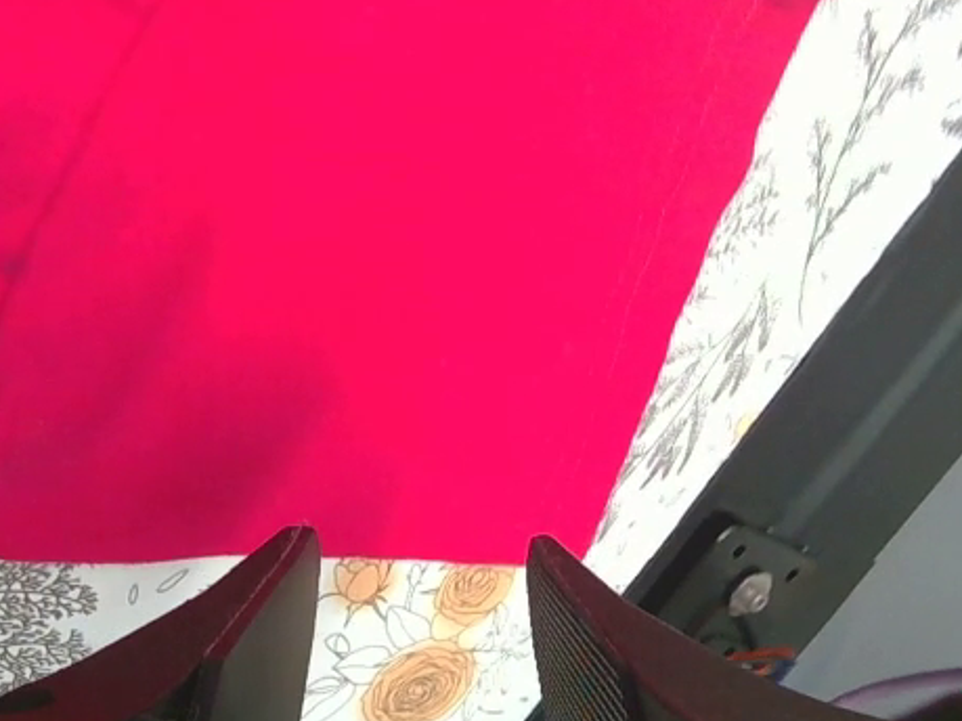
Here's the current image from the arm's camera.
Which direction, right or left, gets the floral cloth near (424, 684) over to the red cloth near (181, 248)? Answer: left
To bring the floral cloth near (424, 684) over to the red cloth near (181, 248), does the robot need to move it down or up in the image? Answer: up
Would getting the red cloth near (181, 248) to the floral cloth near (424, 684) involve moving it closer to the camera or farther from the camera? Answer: farther
